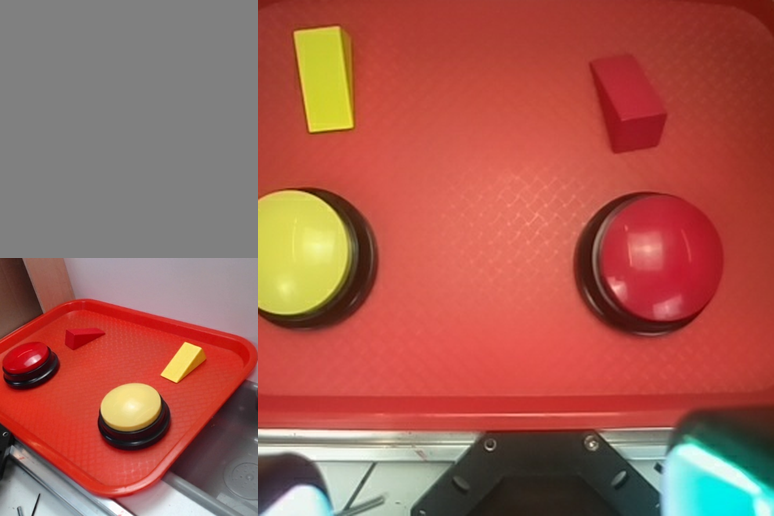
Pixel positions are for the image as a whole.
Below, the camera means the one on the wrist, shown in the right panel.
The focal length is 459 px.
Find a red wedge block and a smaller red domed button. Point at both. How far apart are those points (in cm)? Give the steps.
Red wedge block: at (630, 102), depth: about 29.0 cm
Smaller red domed button: at (660, 256), depth: about 26.7 cm
Difference across the image: about 10.3 cm
Depth difference = 29.0 - 26.7 = 2.3 cm
Straight-line distance = sqrt(difference across the image^2 + depth difference^2) = sqrt(10.3^2 + 2.3^2) = 10.6 cm
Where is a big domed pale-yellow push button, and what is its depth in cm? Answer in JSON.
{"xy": [293, 253], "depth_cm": 26.1}
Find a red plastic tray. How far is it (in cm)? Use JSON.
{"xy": [500, 396], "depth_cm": 29.7}
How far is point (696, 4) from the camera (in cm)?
31.4
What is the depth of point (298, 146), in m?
0.301
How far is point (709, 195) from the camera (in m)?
0.307
